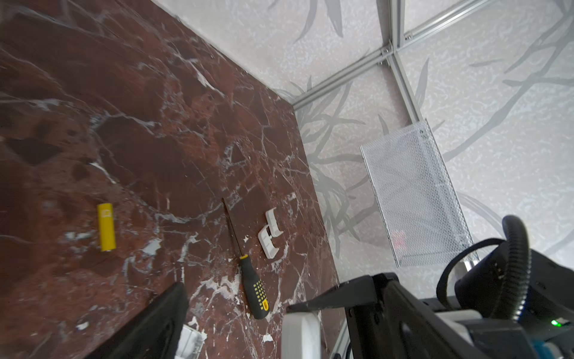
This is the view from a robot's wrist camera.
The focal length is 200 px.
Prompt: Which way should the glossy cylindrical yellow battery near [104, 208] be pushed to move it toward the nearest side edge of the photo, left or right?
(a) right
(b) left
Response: b

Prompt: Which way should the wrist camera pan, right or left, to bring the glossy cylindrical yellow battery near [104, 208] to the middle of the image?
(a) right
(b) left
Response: b

